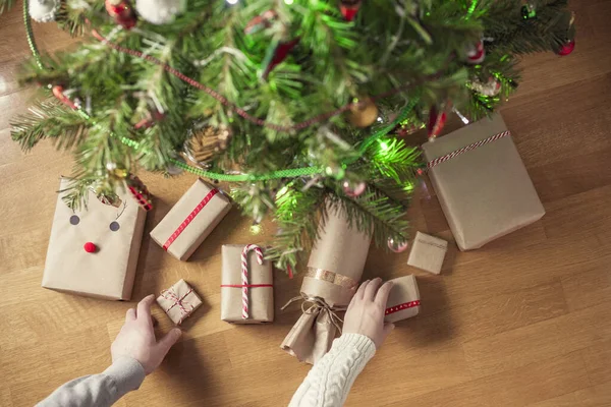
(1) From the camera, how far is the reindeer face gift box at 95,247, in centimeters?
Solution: About 159.3 cm
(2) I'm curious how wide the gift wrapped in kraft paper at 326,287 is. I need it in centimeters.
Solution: About 10.1 cm
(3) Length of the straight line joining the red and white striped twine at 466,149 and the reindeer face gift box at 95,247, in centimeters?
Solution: About 75.7 cm
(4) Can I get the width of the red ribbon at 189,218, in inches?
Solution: About 0.5 in
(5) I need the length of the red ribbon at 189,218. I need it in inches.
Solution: About 6.2 in
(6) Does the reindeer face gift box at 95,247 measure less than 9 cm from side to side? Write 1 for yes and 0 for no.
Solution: 0
